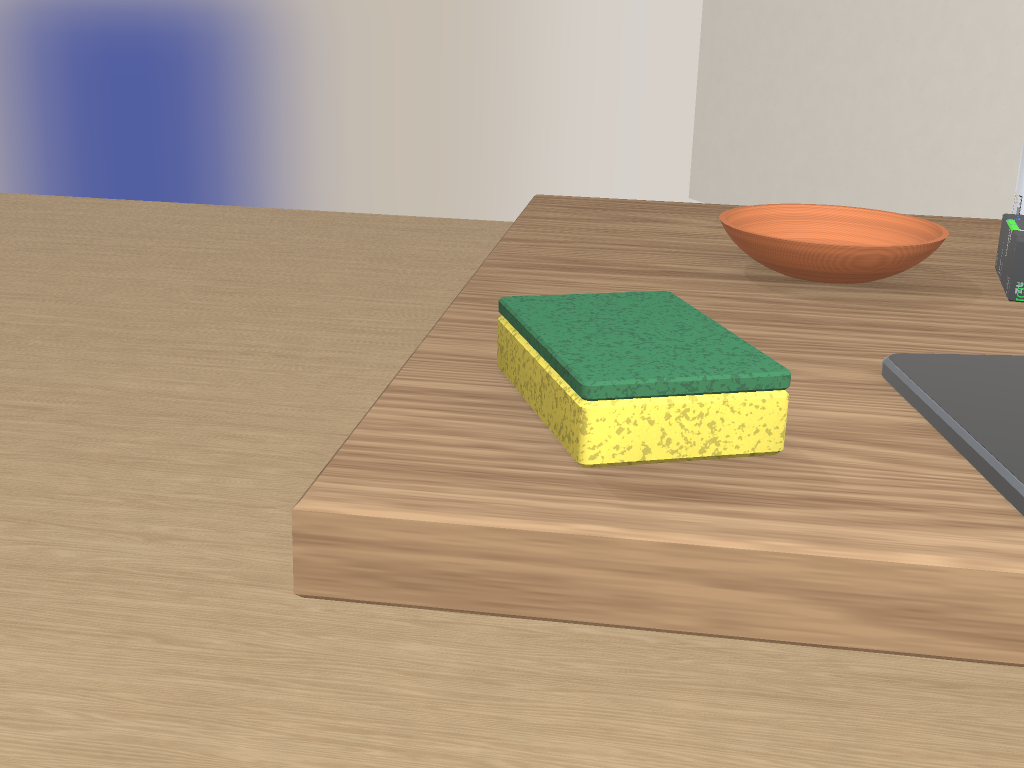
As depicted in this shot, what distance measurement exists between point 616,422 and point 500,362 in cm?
9.8

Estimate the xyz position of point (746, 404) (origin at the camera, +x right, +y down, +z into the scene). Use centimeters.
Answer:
(7.1, 0.6, 39.0)

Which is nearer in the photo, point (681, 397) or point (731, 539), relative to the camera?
point (731, 539)

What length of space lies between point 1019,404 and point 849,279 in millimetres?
196

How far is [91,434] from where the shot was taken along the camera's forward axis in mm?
2718

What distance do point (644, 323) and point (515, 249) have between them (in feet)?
0.822

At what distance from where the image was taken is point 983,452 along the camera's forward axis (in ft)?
1.268

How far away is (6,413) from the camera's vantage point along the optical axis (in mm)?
2826

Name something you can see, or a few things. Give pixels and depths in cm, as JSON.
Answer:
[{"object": "bowl", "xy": [832, 230], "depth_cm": 68.8}]

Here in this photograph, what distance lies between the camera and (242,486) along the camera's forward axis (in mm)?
2474

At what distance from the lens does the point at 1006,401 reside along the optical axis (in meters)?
0.432

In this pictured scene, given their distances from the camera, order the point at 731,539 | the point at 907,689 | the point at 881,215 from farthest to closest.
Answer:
the point at 907,689 > the point at 881,215 > the point at 731,539

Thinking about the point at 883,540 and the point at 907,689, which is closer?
the point at 883,540

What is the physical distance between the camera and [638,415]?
0.381 meters

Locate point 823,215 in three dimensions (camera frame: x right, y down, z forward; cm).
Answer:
(16.9, -9.1, 69.3)

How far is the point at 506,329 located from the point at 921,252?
249mm

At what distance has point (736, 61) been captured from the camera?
211.00 inches

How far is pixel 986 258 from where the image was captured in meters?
0.695
